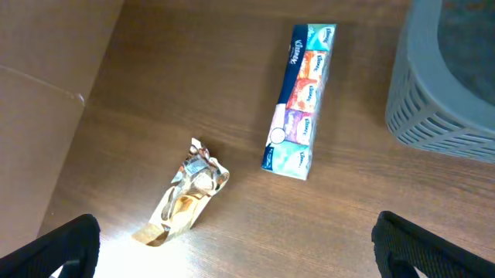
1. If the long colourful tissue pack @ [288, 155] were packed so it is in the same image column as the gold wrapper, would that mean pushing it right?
no
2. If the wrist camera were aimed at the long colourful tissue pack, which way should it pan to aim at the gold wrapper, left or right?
left
